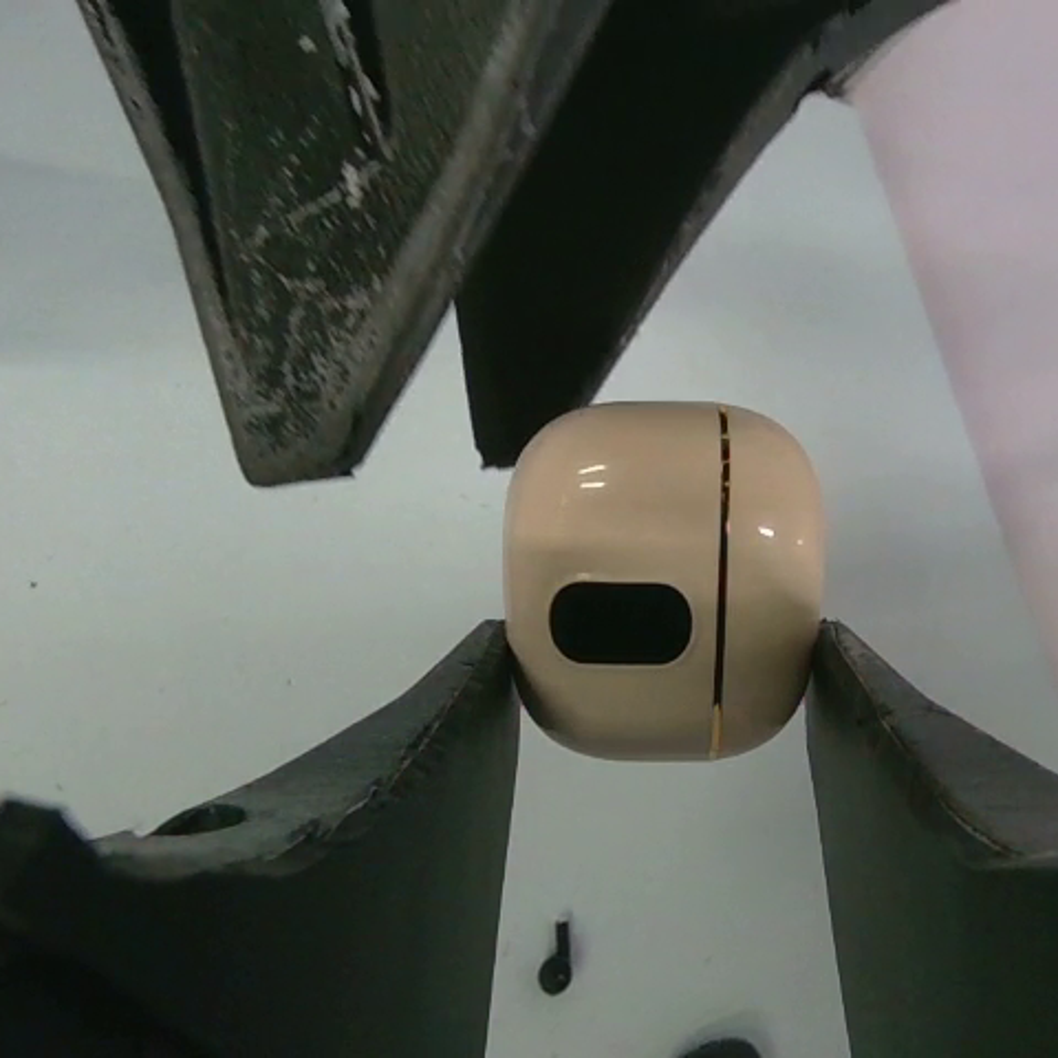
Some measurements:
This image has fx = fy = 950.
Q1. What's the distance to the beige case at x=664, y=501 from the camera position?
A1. Roughly 4.8 inches.

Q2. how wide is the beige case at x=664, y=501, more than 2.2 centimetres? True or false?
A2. True.

